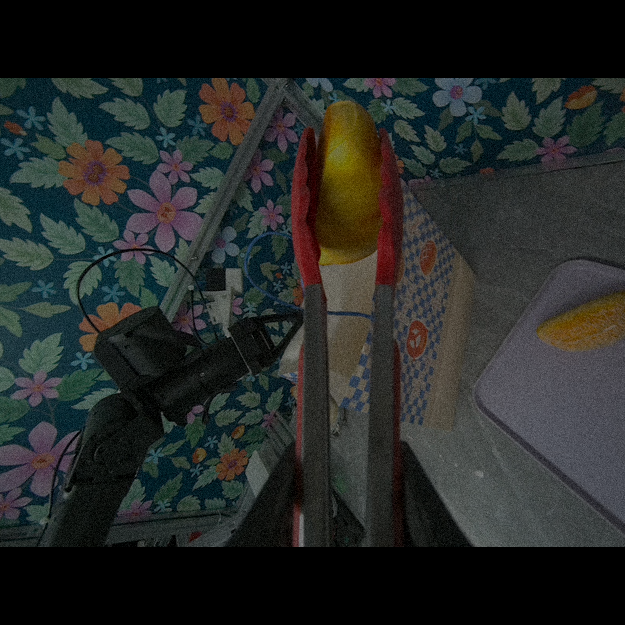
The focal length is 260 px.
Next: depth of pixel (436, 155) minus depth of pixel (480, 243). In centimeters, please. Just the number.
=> 9.6
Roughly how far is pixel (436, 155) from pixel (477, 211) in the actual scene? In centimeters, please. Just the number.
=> 17.3
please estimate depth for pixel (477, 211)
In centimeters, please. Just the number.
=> 52.2
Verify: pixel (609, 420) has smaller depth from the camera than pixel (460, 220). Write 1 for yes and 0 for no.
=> 1
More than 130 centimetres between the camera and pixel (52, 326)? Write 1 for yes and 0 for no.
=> 0
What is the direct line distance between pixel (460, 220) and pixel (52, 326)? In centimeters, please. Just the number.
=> 83.5
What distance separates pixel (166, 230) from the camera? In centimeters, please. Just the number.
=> 60.4
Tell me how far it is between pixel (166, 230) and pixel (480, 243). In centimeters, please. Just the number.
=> 65.9
